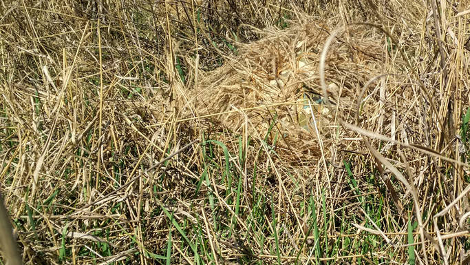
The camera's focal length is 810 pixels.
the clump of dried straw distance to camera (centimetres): 250
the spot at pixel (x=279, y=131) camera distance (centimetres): 236
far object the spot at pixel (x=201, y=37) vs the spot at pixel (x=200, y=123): spot at pixel (x=201, y=37)
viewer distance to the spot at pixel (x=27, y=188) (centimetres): 204
